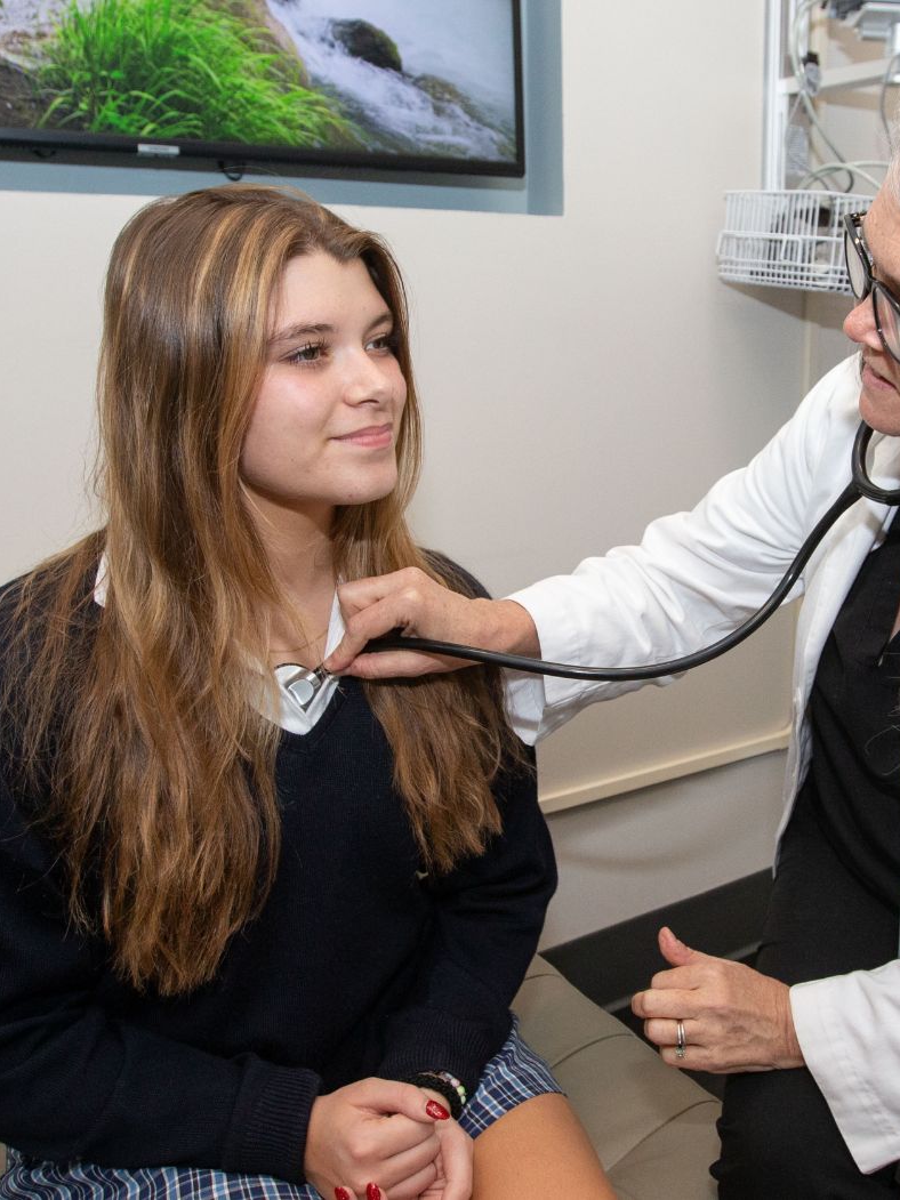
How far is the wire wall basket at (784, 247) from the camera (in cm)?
159.2
